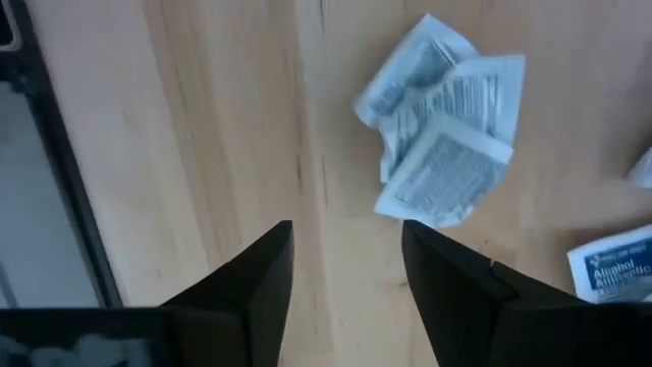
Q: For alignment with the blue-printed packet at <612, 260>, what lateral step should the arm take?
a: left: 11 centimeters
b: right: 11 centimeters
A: b
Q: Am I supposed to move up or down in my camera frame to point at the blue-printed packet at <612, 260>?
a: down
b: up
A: a
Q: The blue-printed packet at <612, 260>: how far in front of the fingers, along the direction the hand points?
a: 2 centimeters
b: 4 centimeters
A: a
